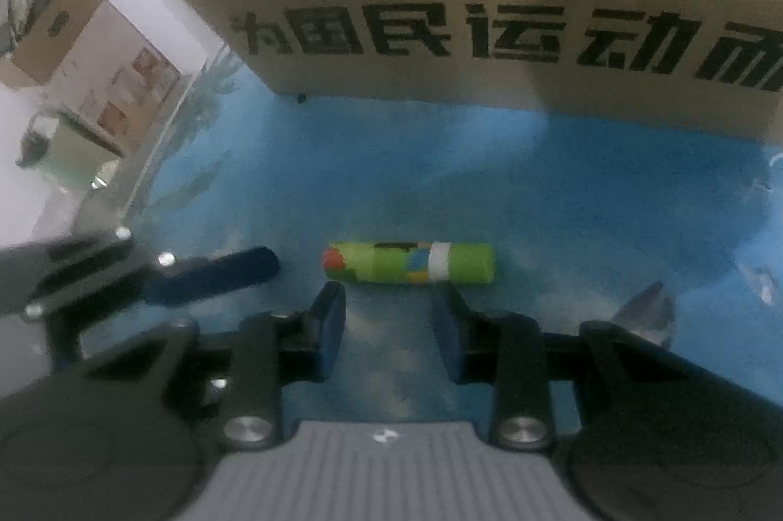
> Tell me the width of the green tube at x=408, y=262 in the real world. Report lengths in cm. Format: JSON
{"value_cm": 1.6}
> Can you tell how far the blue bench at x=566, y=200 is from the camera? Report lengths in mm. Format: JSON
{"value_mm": 172}
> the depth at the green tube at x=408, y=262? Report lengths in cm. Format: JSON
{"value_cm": 17.0}
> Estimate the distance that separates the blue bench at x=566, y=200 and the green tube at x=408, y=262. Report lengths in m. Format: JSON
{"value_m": 0.065}
